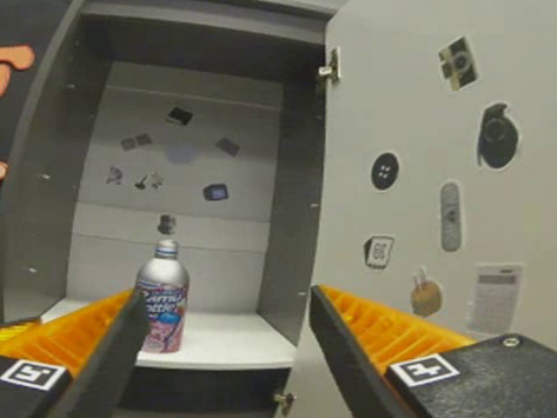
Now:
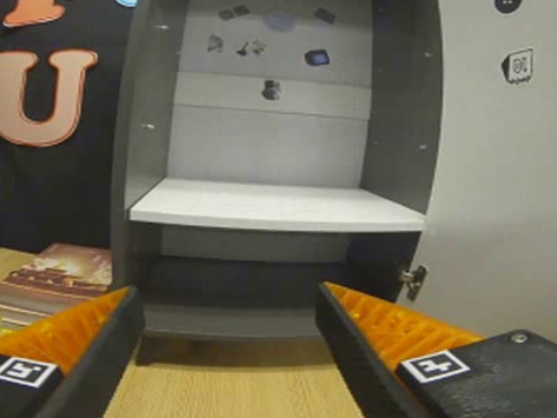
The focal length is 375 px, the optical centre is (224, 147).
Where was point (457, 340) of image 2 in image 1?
on the gripper
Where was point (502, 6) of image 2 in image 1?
[377, 179]
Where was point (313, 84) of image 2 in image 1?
[210, 219]
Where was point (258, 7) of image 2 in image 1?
[160, 136]
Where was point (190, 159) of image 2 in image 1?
[87, 285]
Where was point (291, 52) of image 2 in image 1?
[190, 186]
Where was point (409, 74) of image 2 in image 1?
[300, 218]
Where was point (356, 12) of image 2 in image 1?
[261, 141]
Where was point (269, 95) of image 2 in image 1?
[164, 230]
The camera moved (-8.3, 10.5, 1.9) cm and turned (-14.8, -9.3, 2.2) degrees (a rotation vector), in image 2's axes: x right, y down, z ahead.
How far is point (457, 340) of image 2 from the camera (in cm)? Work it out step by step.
Match in image 1: it moves with the camera, so can't triangulate
Estimated depth ≈ 8.2 cm
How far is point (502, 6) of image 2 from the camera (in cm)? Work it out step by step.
Match in image 1: (377, 179)
Lens distortion: too large to triangulate
Estimated depth ≈ 28.3 cm
